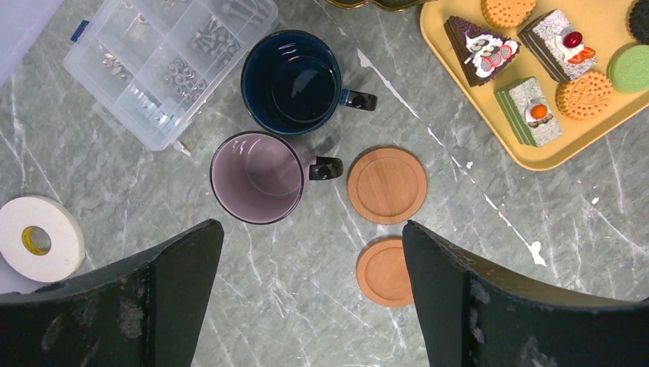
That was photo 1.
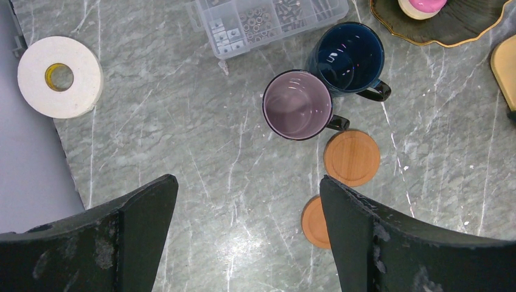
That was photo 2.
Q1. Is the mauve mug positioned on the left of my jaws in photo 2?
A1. no

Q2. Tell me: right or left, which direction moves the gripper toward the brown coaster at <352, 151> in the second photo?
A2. right

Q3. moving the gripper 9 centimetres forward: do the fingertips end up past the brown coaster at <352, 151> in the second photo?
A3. no

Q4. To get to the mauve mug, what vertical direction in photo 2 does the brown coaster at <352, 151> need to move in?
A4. up

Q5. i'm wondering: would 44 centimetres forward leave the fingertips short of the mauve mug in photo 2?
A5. no

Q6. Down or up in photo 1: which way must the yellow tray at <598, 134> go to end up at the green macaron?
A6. up

